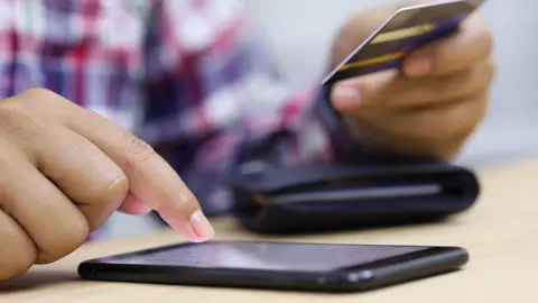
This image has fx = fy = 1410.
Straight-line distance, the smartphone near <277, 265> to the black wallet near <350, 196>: 0.19 m.
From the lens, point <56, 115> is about 0.56 m away.
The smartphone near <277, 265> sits 0.51 m from the camera.
